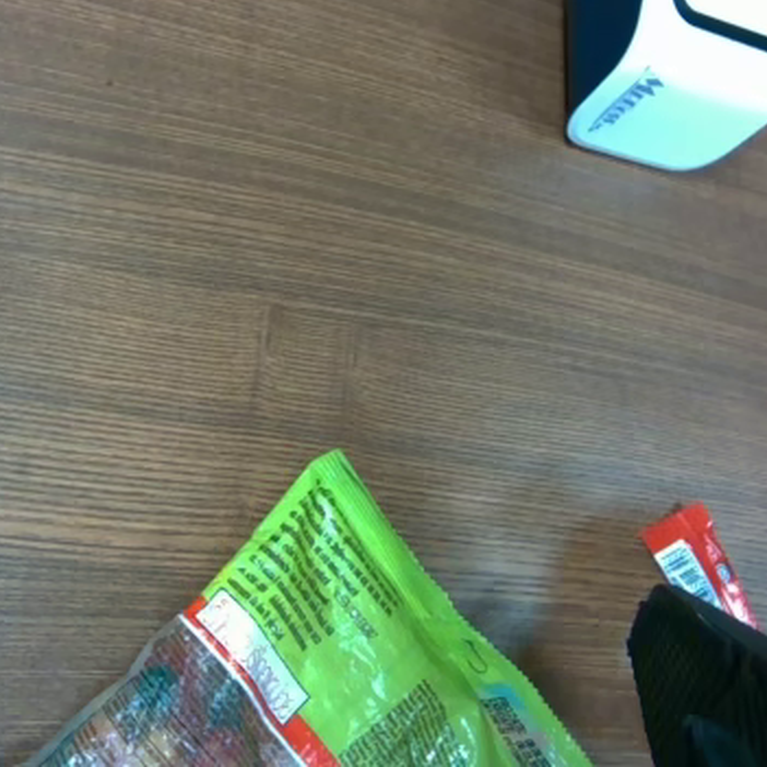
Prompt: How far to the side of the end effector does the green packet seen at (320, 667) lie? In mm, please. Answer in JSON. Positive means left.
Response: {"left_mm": -11}

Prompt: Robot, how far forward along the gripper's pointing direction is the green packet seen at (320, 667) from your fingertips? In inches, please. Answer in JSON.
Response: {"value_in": 3.6}

